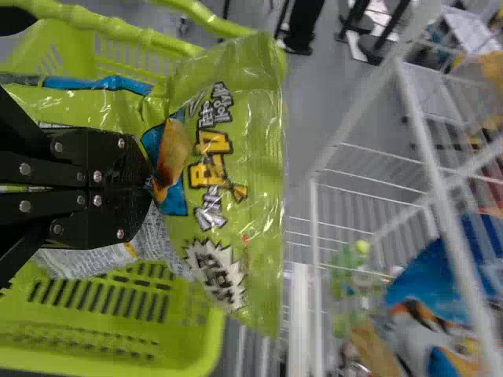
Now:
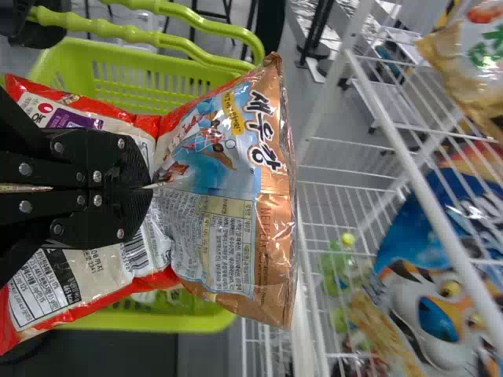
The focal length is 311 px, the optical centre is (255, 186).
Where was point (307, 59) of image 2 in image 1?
[348, 32]
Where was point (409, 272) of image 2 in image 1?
[424, 317]
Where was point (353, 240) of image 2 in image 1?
[367, 246]
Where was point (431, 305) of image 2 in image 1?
[443, 358]
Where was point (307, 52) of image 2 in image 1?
[349, 24]
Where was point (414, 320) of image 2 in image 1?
[421, 370]
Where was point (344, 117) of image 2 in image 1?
[378, 101]
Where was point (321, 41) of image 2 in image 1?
[366, 12]
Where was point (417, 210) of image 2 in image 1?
[445, 254]
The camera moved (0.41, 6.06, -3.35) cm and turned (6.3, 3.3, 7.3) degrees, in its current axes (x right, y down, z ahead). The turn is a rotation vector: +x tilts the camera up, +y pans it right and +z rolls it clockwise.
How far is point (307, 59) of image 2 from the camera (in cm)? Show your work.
In image 1: (348, 32)
Lens distortion: small
With the camera's turn undone = (348, 32) rotated by (-6.3, -3.3, -7.3) degrees = (308, 66)
Disparity in y = 66 - 59 = 7 px, too small to triangulate
Depth ≈ 259.2 cm
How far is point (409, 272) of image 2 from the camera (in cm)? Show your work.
In image 1: (424, 317)
Lens distortion: small
With the camera's turn undone = (424, 317) rotated by (-6.3, -3.3, -7.3) degrees = (427, 332)
Disparity in y = 332 - 272 = 60 px
Pixels from centre = 332 - 186 = 146 px
Depth = (focal length · move down - pixels from centre · move ahead) / disparity = (311 · 6.06 - 146 · (-3.35)) / 60 = (1884.66 - (-489.1)) / 60 = 2373.76 / 60 = 39.6 cm
